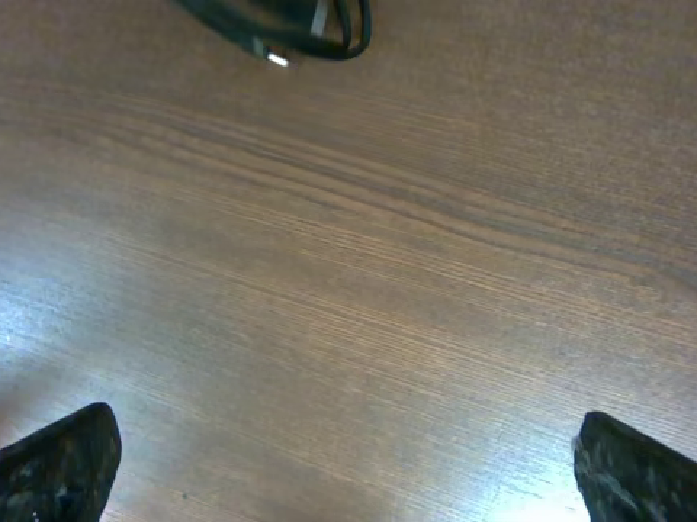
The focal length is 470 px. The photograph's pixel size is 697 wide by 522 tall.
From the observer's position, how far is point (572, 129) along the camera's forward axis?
28.5 cm

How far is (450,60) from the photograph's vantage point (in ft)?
0.981

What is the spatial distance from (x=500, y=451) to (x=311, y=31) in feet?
0.992

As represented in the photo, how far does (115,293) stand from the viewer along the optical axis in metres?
0.351

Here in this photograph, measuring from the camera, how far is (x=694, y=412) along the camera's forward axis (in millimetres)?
273

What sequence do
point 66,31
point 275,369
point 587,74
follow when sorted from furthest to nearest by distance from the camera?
point 66,31
point 275,369
point 587,74

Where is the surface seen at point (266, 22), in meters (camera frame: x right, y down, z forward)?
(-0.057, -0.165, 0.323)

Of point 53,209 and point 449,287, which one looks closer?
point 449,287

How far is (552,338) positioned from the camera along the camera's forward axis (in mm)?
289

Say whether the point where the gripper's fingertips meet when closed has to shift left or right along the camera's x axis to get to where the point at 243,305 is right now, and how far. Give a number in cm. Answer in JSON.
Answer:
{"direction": "left", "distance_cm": 7.4}

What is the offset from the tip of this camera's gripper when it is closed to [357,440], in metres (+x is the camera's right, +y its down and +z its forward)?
(0.006, 0.085, 0.220)

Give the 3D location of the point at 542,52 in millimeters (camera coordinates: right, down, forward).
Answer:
(120, -129, 288)

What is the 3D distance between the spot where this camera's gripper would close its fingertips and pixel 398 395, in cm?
22.3

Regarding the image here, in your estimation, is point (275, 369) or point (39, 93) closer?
point (275, 369)

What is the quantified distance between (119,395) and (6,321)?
0.375ft

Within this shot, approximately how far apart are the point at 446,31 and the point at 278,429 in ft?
0.946

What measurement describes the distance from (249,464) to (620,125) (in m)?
0.329

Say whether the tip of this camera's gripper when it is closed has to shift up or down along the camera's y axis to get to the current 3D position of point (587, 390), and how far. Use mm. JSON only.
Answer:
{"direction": "down", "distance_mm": 45}

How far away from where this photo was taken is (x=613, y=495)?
0.269ft

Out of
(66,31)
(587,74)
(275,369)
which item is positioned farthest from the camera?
(66,31)

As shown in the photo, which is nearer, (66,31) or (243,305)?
(243,305)

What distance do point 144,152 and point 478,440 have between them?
0.305 meters

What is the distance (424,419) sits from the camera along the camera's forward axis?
30.6cm

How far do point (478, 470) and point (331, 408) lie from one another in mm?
102

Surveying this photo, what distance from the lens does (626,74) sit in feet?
0.914

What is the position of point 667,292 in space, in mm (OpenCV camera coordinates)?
(189, 18, 275)

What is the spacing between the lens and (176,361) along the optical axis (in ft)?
1.122
